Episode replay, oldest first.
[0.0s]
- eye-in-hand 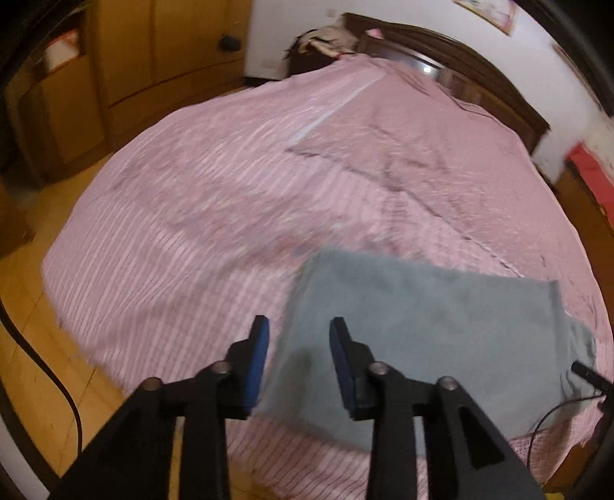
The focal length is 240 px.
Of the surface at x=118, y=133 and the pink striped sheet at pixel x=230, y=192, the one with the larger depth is the surface at x=118, y=133.
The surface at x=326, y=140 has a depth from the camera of 0.288 m.
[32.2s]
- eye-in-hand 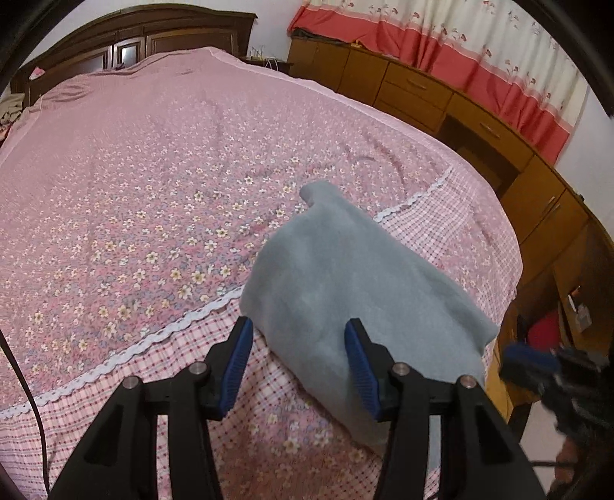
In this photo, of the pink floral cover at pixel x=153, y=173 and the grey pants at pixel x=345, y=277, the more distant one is the pink floral cover.
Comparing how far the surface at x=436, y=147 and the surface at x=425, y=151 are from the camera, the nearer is the surface at x=425, y=151.
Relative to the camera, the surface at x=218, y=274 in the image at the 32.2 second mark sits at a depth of 0.168 m.
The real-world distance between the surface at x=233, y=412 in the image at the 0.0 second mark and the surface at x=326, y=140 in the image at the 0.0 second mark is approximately 0.316 m.
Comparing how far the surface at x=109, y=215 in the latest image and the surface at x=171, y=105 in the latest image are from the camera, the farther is the surface at x=171, y=105 in the latest image.
